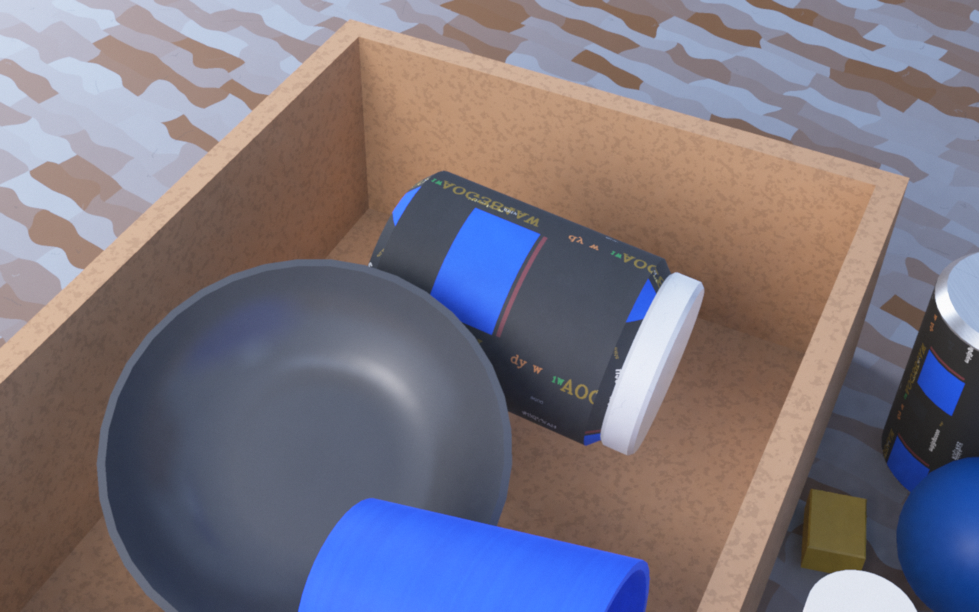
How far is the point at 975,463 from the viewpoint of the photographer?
540 mm

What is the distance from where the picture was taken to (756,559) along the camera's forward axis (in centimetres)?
44.1

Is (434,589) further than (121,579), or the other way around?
(121,579)

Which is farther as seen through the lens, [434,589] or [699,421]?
[699,421]

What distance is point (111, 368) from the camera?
55.9 centimetres

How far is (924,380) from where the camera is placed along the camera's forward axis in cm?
57.3

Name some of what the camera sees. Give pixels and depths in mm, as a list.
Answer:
- block [834,532]: 576 mm
- jar [548,306]: 510 mm

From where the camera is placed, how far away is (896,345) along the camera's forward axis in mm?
685

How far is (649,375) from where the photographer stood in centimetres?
50.3

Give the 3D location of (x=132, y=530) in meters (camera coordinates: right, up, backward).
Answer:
(-0.131, -0.083, -0.470)

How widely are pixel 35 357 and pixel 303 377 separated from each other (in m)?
0.105

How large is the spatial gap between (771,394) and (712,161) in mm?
125

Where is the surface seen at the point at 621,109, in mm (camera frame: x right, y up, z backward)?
(65, 97, -630)

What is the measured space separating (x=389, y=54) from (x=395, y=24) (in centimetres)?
24.4

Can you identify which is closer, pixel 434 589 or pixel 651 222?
pixel 434 589

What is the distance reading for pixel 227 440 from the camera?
50.9 centimetres

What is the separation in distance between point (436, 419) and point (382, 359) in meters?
0.033

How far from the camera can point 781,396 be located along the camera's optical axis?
0.653m
